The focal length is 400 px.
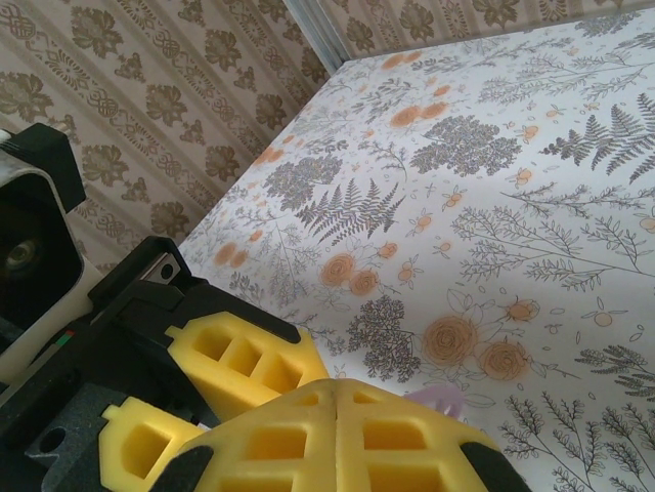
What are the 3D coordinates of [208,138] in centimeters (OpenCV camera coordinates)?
(-22.3, -19.4, 72.6)

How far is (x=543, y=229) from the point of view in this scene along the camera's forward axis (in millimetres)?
305

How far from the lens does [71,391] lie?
0.369ft

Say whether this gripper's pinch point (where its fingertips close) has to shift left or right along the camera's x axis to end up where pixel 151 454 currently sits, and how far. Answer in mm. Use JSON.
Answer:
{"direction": "left", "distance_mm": 47}

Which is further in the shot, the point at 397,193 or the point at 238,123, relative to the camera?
the point at 238,123

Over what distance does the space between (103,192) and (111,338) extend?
0.61 metres

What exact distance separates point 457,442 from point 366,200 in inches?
15.75

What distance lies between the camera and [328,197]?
50.4 cm

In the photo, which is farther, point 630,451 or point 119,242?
point 119,242

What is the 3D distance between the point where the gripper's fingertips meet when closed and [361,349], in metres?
0.24

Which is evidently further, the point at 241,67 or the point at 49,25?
the point at 241,67

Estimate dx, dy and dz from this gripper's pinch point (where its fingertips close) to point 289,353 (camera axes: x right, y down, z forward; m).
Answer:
(-0.014, -0.003, 0.028)

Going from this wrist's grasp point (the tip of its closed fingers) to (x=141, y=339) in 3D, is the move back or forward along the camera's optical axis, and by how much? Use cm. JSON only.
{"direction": "forward", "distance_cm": 2.9}

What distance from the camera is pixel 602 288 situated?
0.26 m

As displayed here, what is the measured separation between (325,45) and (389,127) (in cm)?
37.5

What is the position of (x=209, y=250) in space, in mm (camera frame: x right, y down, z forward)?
(-180, 7, 593)

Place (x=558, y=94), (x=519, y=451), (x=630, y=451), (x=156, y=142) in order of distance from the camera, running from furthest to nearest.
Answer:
(x=156, y=142) → (x=558, y=94) → (x=519, y=451) → (x=630, y=451)

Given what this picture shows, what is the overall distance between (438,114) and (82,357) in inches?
18.17

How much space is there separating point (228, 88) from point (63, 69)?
25.4 centimetres

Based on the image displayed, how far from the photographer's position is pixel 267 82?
0.77m

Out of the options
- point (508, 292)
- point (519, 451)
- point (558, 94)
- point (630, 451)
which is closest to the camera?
point (630, 451)

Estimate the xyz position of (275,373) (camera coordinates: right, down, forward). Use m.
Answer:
(-0.016, 0.038, 0.120)

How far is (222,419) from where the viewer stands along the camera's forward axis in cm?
13.6

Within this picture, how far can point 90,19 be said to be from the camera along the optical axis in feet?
1.91

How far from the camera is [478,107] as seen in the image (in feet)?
1.47

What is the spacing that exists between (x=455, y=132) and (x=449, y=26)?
0.907ft

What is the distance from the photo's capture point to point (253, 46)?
73.3 centimetres
